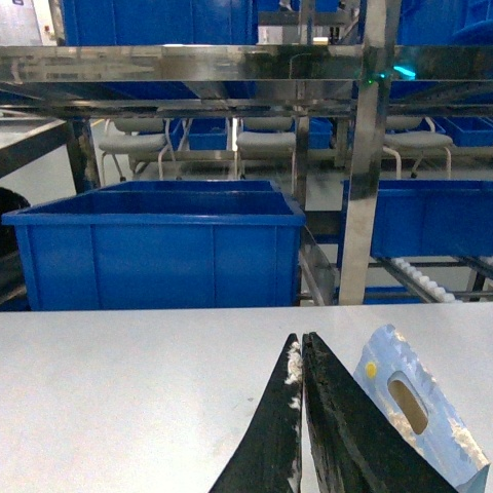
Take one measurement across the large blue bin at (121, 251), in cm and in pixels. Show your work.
True size ≈ 43.8 cm
Edge pixels: (20, 251), (297, 251)
Apparent size = 297 - 20 = 277 px
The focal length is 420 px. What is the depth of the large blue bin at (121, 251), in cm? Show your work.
Depth = focal length · true size / apparent size = 420 · 43.8 / 277 = 66.4 cm
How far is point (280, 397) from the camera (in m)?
0.07
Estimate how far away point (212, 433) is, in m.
0.41
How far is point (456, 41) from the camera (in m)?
0.51
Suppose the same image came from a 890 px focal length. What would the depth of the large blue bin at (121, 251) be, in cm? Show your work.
Depth = focal length · true size / apparent size = 890 · 43.8 / 277 = 140.7 cm
